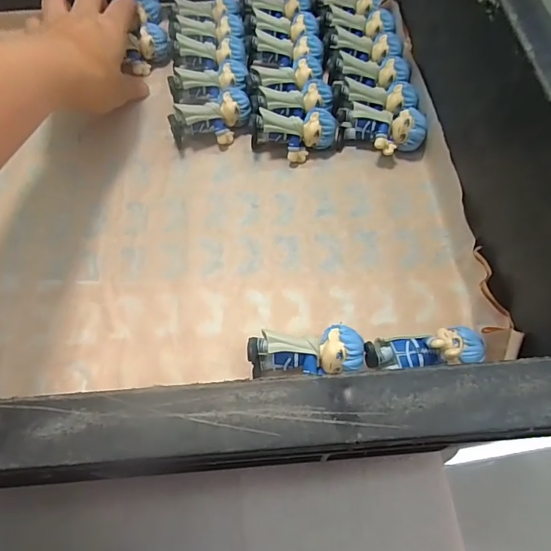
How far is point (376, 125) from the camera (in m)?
0.304
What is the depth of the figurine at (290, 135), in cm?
31.9
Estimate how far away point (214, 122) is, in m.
0.316
